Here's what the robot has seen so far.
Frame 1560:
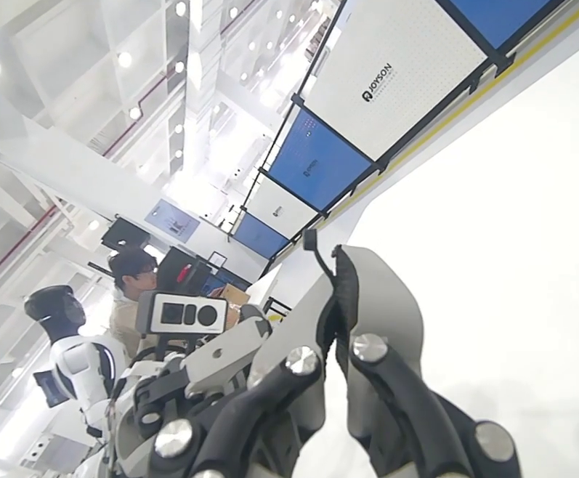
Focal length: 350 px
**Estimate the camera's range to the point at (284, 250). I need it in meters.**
approximately 5.33 m

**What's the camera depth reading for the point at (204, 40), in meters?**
approximately 6.08 m

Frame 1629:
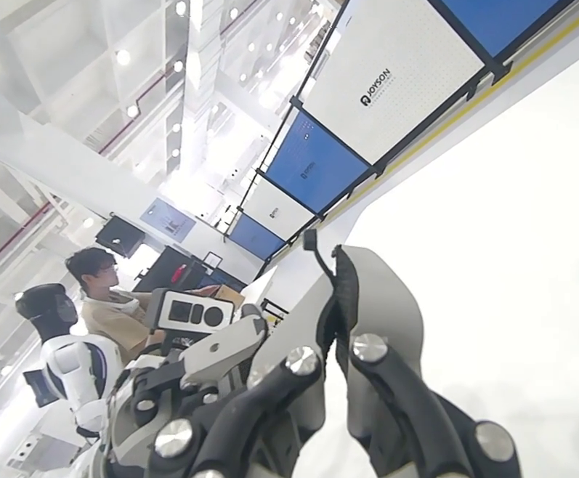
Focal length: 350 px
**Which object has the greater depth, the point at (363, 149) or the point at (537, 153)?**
the point at (363, 149)

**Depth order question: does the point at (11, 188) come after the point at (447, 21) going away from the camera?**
yes

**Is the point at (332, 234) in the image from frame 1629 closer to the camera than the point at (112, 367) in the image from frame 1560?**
no

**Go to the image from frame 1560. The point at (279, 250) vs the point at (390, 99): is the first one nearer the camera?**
no

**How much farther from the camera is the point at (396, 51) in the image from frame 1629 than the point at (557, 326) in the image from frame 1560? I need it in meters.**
2.15 m

